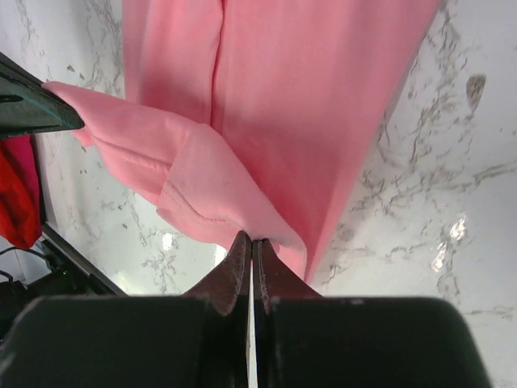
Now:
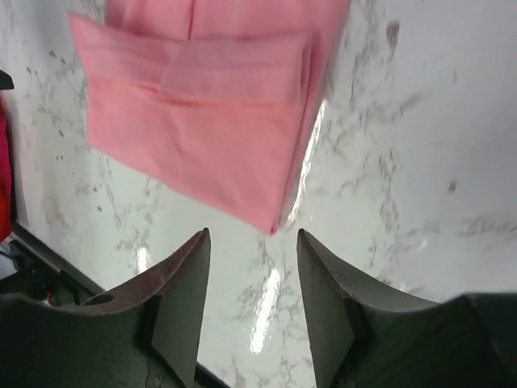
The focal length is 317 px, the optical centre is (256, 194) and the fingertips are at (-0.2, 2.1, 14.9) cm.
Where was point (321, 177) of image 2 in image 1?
[368, 237]
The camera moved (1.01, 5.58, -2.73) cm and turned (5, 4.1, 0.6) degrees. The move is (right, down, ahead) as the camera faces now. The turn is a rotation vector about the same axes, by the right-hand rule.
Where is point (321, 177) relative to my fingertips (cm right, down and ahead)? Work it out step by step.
Match in image 1: (368, 237)
Lens distortion: small
Corrected for the turn = (368, 237) rotated by (-5, -4.1, -0.6) degrees = (345, 263)
Disparity in y = 263 − 177 = 86 px
Pixels from centre = 263 − 194 = 69 px
Depth = (focal length × move down − pixels from centre × move ahead) ÷ disparity = (317 × 5.58 − 69 × (-2.73)) ÷ 86 = (1768.86 − (-188.37)) ÷ 86 = 1957.23 ÷ 86 = 22.8 cm
Right of the camera = (x − centre x) × depth ÷ focal length = (321 − 256) × 22.8 ÷ 317 = 4.7 cm
Down from the camera = (y − centre y) × depth ÷ focal length = (177 − 194) × 22.8 ÷ 317 = -1.2 cm
Offset = (right, down, depth) − fingertips = (4.7, -1.2, 22.8) − (-0.2, 2.1, 14.9) = (4.9, -3.3, 7.9) cm
Between the fingers? no
